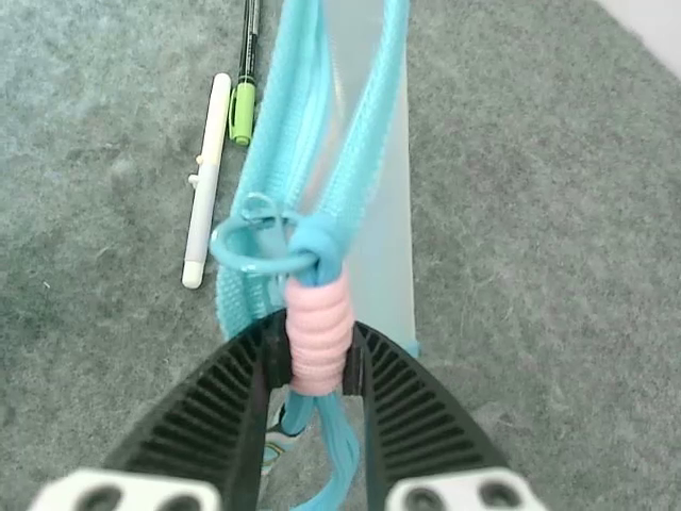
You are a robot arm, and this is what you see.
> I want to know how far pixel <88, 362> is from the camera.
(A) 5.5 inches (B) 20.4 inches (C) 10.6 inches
C
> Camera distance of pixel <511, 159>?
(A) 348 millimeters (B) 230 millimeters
A
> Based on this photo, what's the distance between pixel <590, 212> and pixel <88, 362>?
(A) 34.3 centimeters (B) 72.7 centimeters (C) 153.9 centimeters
A
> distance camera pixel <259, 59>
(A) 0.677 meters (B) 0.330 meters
B
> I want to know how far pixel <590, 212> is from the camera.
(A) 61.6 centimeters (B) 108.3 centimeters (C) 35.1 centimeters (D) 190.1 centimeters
C
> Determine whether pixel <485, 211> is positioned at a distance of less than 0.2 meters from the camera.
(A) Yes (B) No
B
